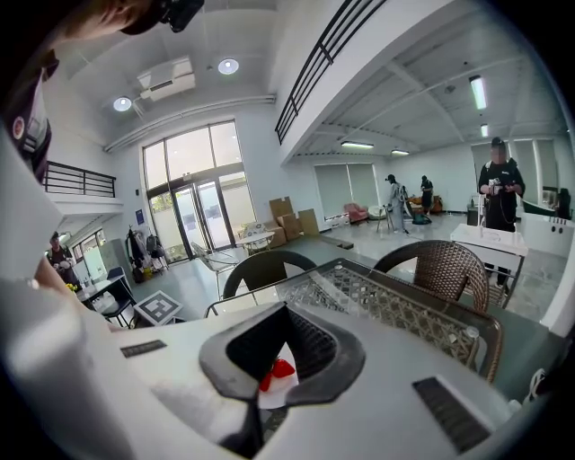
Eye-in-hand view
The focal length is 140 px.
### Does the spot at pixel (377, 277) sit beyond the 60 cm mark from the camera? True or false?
False

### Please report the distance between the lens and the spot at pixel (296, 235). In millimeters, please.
3645 mm

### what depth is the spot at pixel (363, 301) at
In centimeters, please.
31.3 cm

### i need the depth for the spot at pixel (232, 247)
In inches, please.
157.0 in

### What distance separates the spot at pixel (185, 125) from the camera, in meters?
2.714 m

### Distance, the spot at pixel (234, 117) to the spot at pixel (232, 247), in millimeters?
3963 mm

